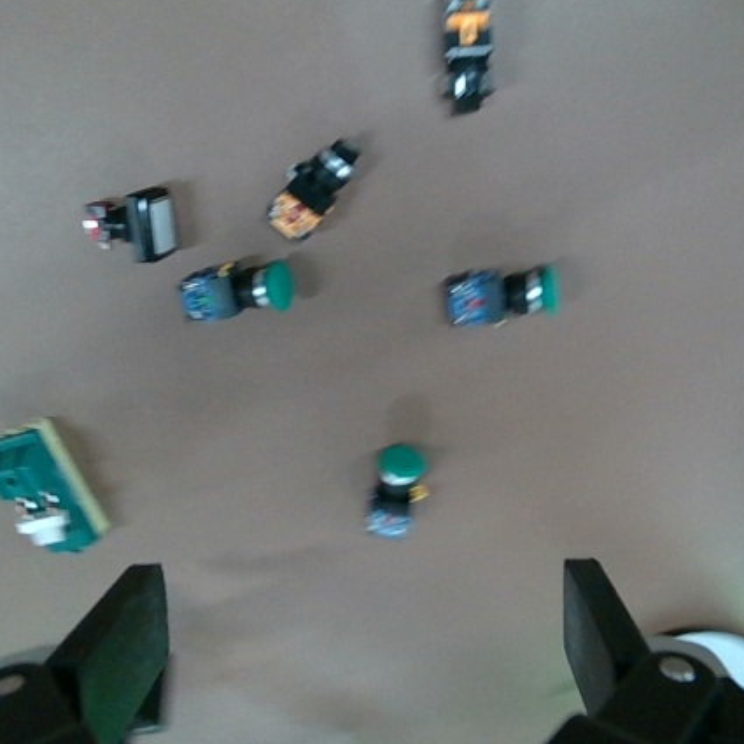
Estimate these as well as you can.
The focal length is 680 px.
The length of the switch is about 121 mm.
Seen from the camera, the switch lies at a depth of 566 mm.
